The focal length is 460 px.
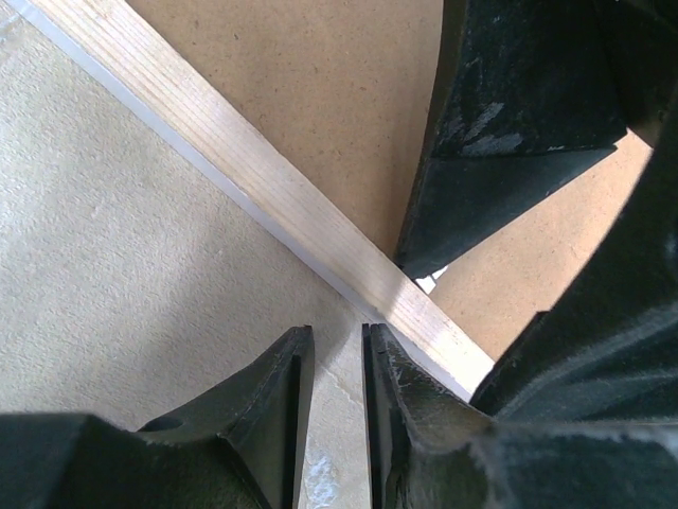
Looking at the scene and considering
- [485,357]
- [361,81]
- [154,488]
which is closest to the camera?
[154,488]

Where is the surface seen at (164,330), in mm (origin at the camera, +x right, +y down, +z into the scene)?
(-51, 22, 135)

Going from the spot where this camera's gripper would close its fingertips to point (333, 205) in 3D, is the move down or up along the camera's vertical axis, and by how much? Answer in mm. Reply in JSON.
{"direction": "up", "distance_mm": 41}

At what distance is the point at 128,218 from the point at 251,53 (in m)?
0.057

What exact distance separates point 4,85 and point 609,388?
0.154 meters

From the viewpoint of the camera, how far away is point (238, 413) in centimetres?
8.0

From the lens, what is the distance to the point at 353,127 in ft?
0.469

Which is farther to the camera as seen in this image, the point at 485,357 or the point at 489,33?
the point at 485,357

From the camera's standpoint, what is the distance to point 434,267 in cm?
14.9

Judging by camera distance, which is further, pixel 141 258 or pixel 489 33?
pixel 141 258

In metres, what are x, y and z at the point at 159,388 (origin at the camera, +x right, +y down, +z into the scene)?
(-0.053, 0.039, 0.136)

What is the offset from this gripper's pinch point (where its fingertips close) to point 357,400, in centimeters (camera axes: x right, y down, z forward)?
(0.7, 2.6, 1.6)

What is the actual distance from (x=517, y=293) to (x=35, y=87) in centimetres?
17.1

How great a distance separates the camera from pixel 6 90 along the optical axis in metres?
0.114

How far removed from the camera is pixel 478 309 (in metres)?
0.172

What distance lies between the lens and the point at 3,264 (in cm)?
11.7

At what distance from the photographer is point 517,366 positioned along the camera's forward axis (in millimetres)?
83

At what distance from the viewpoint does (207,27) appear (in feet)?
0.404

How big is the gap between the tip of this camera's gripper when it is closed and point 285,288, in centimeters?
2.3

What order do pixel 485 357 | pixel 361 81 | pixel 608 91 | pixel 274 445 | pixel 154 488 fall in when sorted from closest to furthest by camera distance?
pixel 154 488
pixel 274 445
pixel 608 91
pixel 361 81
pixel 485 357

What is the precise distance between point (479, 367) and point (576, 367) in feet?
0.299

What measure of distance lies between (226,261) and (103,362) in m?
0.043

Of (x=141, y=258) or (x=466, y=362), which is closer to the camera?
(x=141, y=258)

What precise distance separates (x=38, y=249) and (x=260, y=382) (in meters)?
0.071

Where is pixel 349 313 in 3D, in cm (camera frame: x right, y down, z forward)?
(0.4, 2.1, 15.9)

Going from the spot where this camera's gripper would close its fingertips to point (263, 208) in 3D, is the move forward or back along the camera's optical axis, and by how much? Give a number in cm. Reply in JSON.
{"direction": "back", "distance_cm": 2.4}

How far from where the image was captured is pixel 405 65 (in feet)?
0.486
